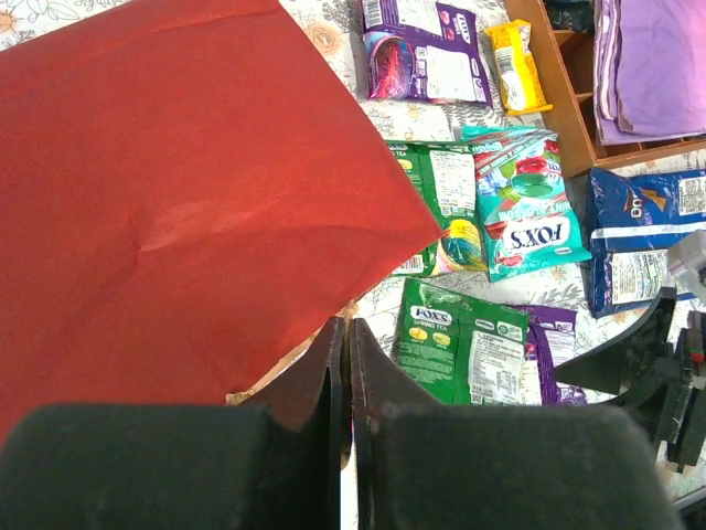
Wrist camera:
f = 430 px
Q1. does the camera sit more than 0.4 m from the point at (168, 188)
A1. No

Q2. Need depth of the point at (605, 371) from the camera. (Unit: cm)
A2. About 35.8 cm

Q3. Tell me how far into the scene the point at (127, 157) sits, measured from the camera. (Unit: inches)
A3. About 10.0 in

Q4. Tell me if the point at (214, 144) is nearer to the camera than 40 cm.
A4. Yes

